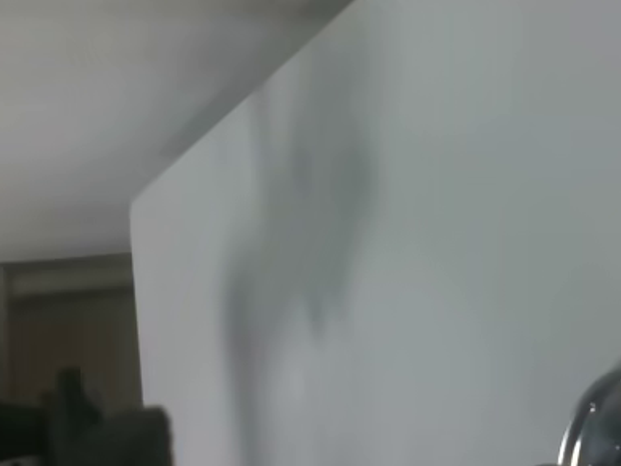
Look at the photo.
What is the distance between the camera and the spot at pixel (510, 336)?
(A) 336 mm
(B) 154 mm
(A) 336 mm
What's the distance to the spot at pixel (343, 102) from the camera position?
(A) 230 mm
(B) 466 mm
(B) 466 mm
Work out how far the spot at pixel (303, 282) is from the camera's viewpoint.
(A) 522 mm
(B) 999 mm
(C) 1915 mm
(A) 522 mm
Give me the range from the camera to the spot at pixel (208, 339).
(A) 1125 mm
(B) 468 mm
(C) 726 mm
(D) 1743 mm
(C) 726 mm
